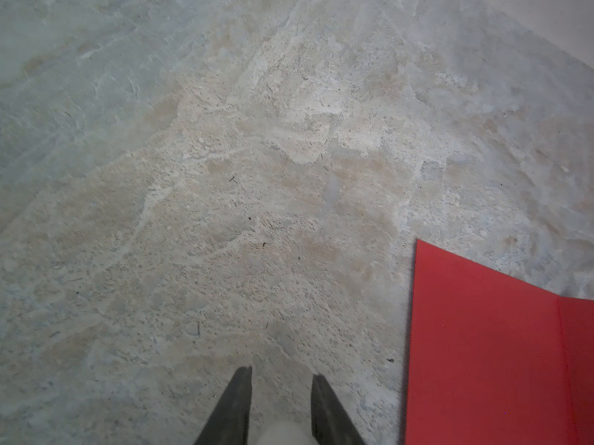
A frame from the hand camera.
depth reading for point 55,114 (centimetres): 13.3
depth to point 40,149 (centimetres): 12.4
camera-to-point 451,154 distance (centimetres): 20.5
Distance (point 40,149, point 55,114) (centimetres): 2.2
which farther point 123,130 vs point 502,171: point 502,171
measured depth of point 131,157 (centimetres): 13.6
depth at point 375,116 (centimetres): 19.8
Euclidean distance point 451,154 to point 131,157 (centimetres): 22.4
